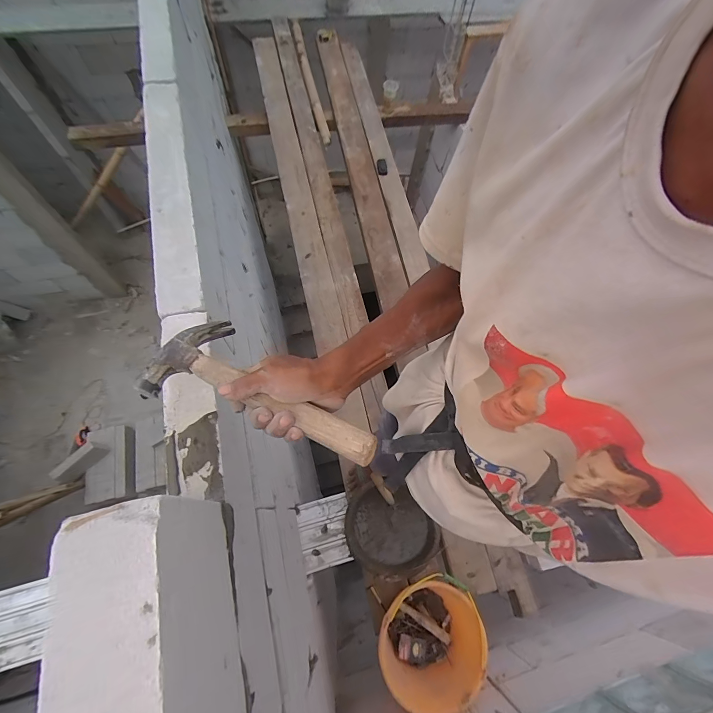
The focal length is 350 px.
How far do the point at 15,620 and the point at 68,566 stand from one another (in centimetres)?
146.9

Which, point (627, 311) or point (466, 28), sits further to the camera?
point (466, 28)

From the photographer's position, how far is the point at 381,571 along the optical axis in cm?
102.2

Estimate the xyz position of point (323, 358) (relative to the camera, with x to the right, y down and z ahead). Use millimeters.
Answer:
(-37, 2, 393)

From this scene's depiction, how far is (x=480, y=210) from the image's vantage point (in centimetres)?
26.8

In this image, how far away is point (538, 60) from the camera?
198 millimetres

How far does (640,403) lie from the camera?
179 millimetres

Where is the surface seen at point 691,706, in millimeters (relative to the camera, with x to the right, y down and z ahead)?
(684, 715, 715)

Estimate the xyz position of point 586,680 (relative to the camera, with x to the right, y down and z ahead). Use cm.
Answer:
(59.2, 83.5, 90.2)

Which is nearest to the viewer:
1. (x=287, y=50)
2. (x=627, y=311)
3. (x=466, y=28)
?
(x=627, y=311)

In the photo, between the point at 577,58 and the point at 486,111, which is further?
the point at 486,111

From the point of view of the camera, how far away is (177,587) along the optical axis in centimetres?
37.9

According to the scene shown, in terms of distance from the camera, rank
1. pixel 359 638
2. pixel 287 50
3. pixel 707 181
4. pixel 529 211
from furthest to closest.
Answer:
pixel 287 50
pixel 359 638
pixel 529 211
pixel 707 181

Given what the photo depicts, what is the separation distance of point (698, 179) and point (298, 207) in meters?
1.824

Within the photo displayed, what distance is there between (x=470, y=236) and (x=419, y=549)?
3.424ft

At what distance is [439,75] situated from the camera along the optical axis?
6.987 ft

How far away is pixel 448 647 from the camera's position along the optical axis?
1043mm

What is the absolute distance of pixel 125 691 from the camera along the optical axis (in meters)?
0.228

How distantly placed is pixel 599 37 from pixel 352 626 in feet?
7.442

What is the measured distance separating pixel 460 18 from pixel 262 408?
8.591ft

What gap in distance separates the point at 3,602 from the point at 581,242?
1.852m

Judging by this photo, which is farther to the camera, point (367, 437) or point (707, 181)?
point (367, 437)

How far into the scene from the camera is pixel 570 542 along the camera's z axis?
318 mm
